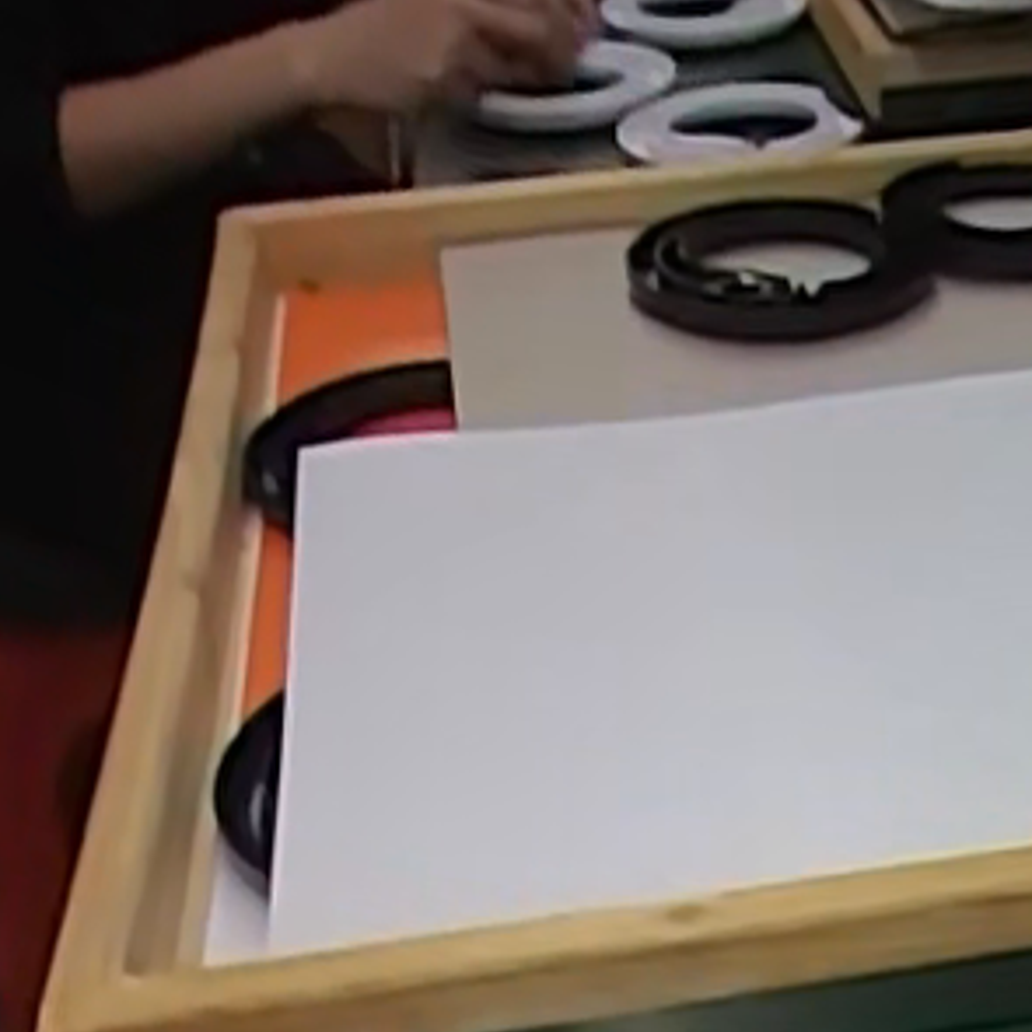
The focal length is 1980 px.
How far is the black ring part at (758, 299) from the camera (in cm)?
93.5
